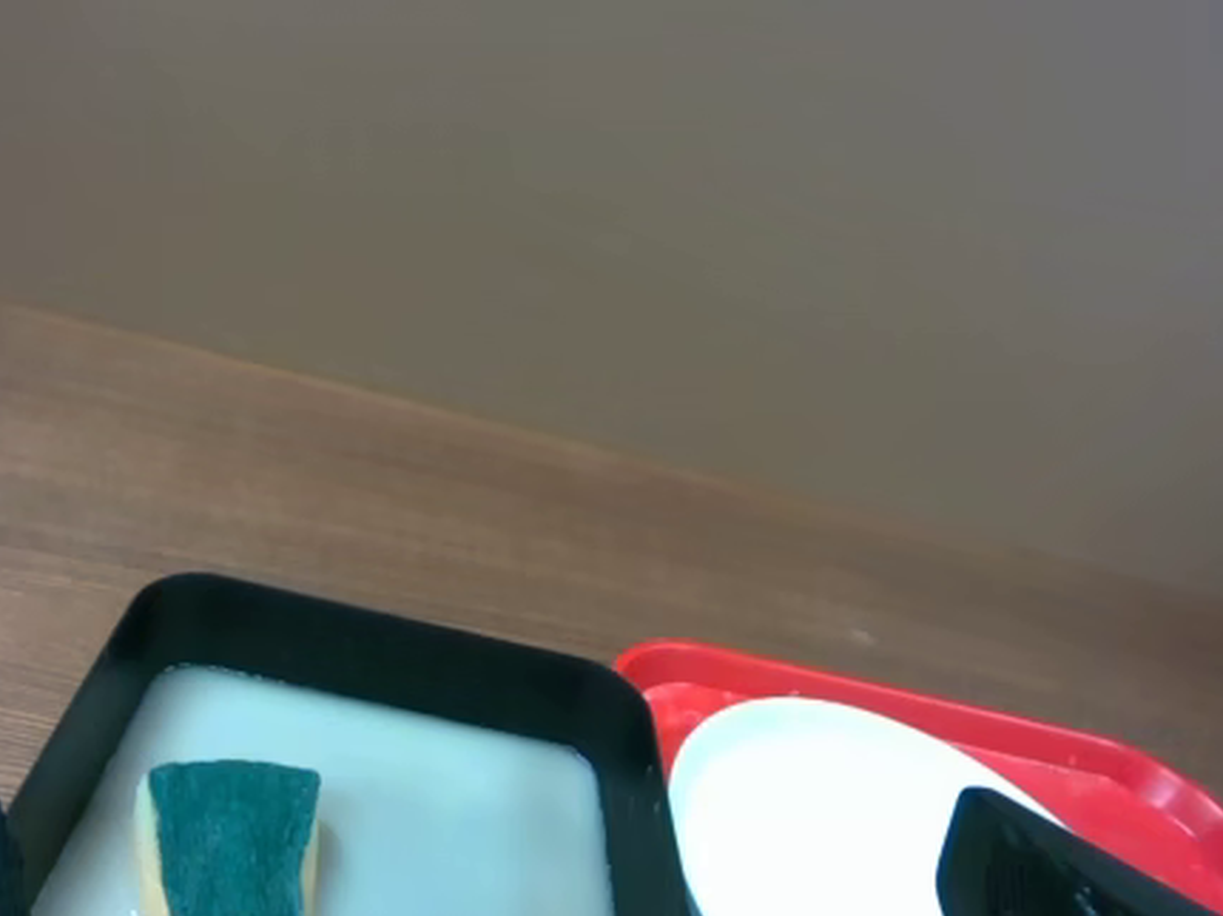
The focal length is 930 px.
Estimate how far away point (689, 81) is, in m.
0.515
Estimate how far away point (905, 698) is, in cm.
43.2
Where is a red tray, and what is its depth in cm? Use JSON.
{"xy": [1136, 809], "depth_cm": 42.8}
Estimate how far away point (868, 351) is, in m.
0.597
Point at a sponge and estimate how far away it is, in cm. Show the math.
Position in the image: (226, 815)
Edge pixels: (144, 893), (312, 891)
Size in pixels = sqrt((312 - 144)**2 + (893 - 891)**2) = 168 px
Physical size ~ 4.5 cm
Depth = focal length * physical size / size in pixels = 930 * 4.5 / 168 = 24.9 cm
